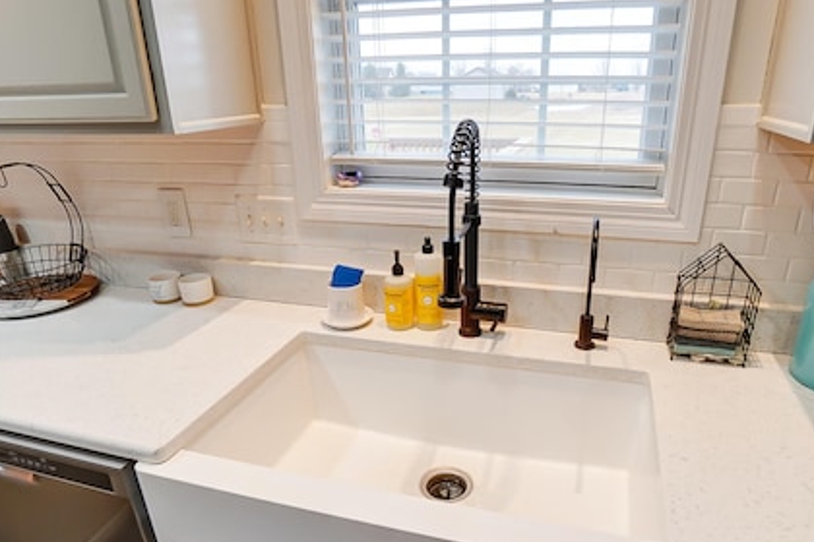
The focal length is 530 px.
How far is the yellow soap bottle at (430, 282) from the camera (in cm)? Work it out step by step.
Endpoints: (426, 236), (429, 329)
Real size ≈ 22.1 cm
Size in the image = √((429 - 426)² + (329 - 236)²) = 93 px
Distance = focal length · real size / size in the image = 530 · 22.1 / 93 = 125.9 cm
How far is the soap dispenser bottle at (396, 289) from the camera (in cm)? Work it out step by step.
Endpoints: (395, 249), (400, 331)
Real size ≈ 19.8 cm
Size in the image = √((400 - 395)² + (331 - 249)²) = 82 px
Distance = focal length · real size / size in the image = 530 · 19.8 / 82 = 128.0 cm
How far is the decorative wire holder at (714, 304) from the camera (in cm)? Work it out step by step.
Endpoints: (719, 242), (718, 363)
Real size ≈ 26.5 cm
Size in the image = √((719 - 718)² + (363 - 242)²) = 121 px
Distance = focal length · real size / size in the image = 530 · 26.5 / 121 = 116.1 cm
